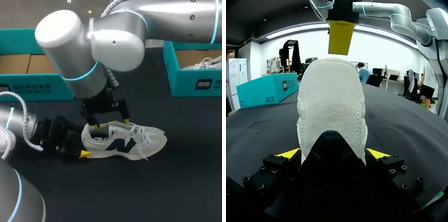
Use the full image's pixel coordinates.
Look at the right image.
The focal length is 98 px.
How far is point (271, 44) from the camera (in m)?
2.343
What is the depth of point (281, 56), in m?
1.884
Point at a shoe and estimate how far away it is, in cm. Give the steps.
Position in the image: (331, 106)
Endpoints: (297, 111), (365, 110)
Size in pixels = sqrt((365 - 297)**2 + (111 - 110)**2) = 68 px
Real size ~ 5.7 cm
Distance = focal length * real size / size in pixels = 98 * 5.7 / 68 = 8.2 cm
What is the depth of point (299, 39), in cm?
242.6
